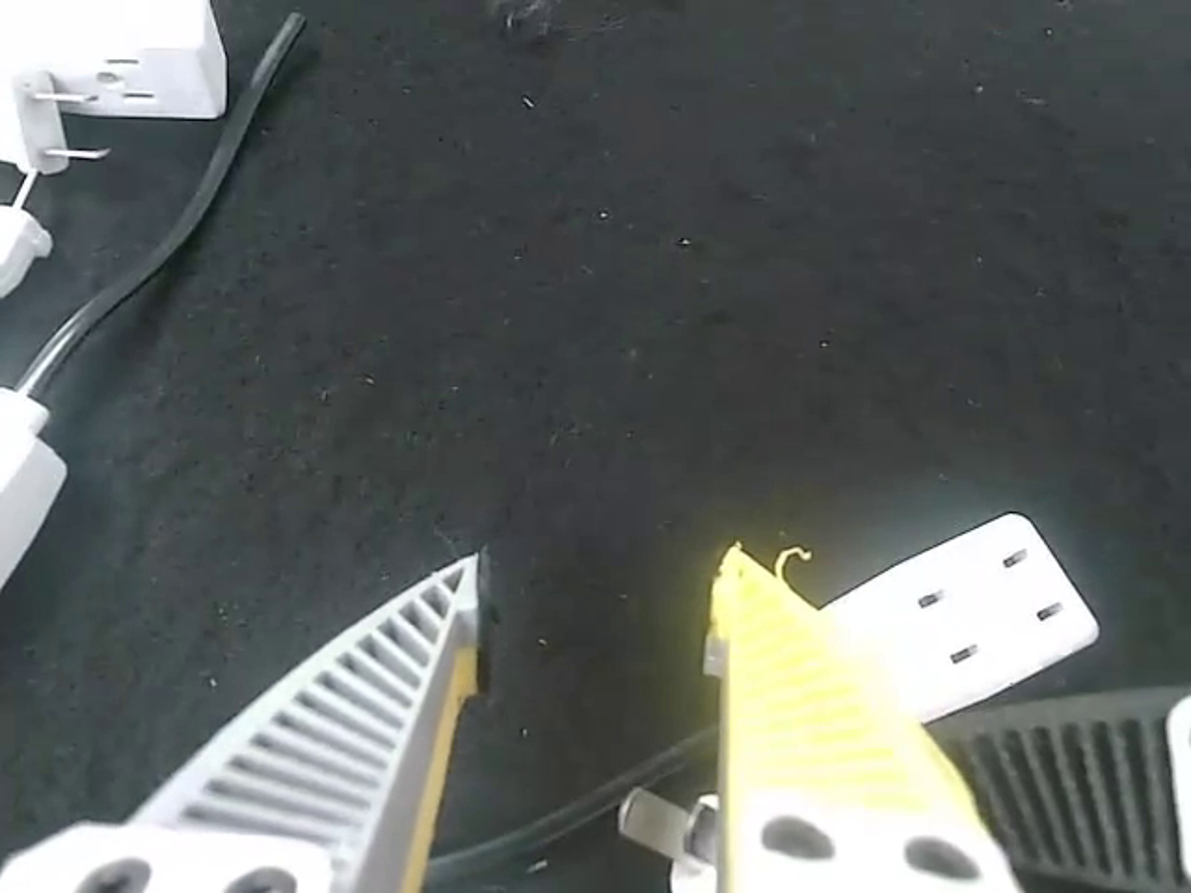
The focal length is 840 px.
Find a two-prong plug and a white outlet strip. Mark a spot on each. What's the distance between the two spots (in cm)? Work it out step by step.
Two-prong plug: pixel (36, 127), depth ~ 20.0 cm
White outlet strip: pixel (957, 614), depth ~ 16.8 cm
Offset across the image ~ 23.0 cm
Depth offset = 20.0 - 16.8 = 3.2 cm
Straight-line distance = sqrt(offset across the image**2 + depth offset**2) = sqrt(23.0**2 + 3.2**2) = 23.2 cm
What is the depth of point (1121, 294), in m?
0.234
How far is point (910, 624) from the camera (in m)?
0.167
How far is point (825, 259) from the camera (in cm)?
22.8
